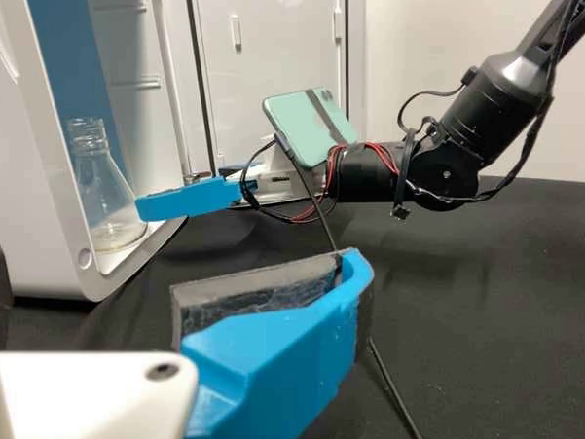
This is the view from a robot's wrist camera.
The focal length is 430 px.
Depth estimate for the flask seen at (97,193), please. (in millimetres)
495
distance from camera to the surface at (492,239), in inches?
20.4
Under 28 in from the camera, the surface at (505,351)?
yes
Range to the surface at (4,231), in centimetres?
40.1
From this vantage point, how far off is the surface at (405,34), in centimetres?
71.0
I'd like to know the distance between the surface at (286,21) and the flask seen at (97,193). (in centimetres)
33.6
